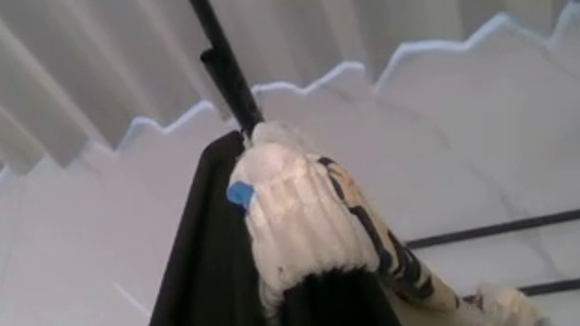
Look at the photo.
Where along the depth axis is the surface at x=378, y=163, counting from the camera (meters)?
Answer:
Looks like 1.49 meters.
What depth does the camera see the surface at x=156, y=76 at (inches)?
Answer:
64 inches.
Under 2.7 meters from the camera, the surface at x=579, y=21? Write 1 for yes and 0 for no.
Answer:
1
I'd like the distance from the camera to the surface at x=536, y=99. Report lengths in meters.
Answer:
The camera is 1.48 meters from the surface at x=536, y=99.
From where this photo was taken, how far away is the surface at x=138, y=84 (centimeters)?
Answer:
Roughly 163 centimeters.
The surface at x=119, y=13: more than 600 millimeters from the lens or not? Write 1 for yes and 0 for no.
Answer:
1
